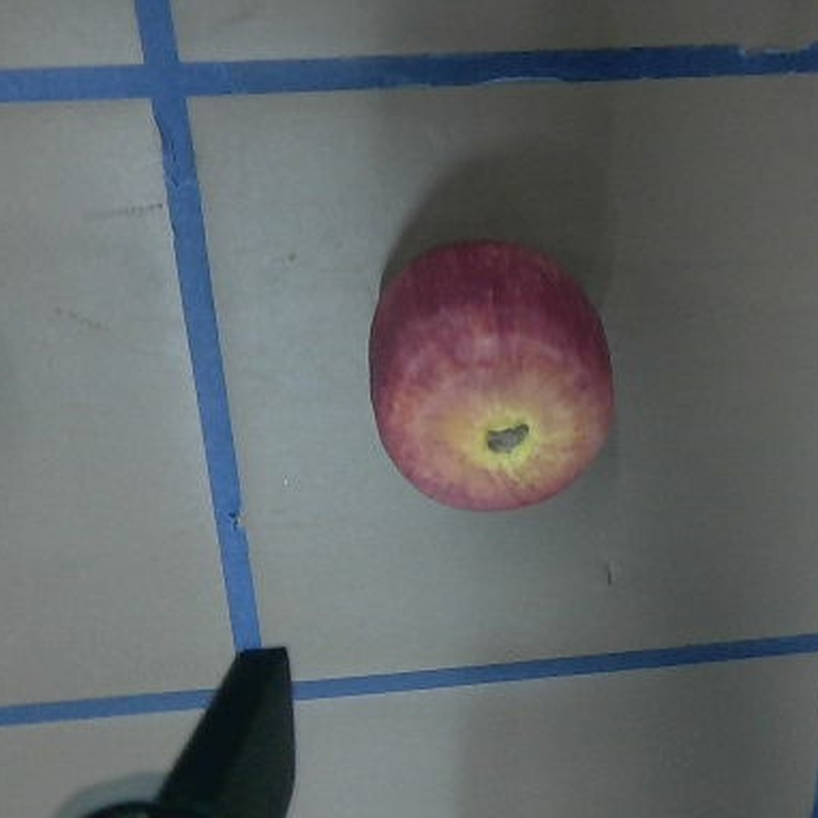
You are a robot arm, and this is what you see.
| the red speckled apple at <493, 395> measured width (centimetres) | 6.7 |
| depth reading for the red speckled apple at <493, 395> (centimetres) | 25.5 |
